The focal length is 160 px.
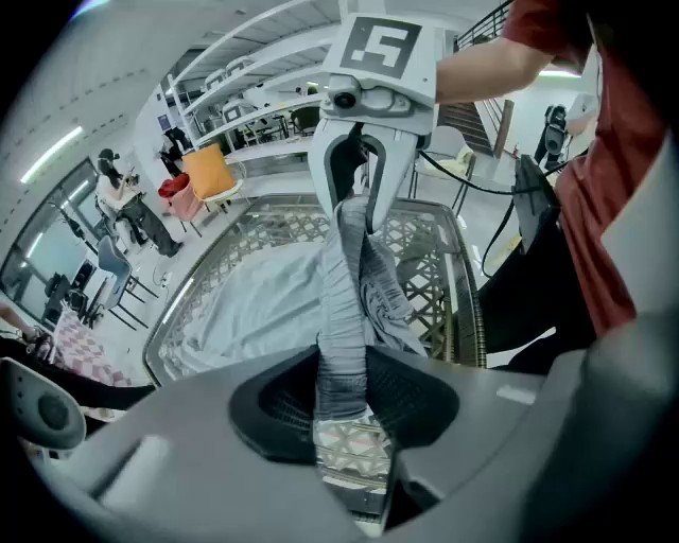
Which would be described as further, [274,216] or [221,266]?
[274,216]

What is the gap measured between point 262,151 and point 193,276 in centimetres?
177.1

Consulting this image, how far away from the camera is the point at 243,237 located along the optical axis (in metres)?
0.409

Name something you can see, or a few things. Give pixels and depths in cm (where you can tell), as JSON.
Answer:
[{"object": "elastic waistband", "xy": [344, 318]}, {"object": "orange chair", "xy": [207, 169], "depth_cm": 108.8}]

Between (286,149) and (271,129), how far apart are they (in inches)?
103.04

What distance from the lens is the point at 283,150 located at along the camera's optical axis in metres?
1.308

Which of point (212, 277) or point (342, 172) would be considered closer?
point (342, 172)

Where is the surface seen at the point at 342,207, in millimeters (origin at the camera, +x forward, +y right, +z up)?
(146, 4, 58)

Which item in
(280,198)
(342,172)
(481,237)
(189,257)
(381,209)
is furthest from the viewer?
(189,257)

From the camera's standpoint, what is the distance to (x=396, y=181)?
0.125m

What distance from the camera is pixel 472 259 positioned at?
110.3 cm

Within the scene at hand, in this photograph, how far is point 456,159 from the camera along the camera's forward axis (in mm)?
1044

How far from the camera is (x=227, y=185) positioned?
1.241 metres

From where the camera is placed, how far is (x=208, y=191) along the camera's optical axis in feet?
3.757

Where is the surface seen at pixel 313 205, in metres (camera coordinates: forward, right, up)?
(0.462, -0.074, 0.190)

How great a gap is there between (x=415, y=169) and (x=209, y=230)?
8.037 ft

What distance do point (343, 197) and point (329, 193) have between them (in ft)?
0.062

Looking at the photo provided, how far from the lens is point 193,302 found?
0.285 m
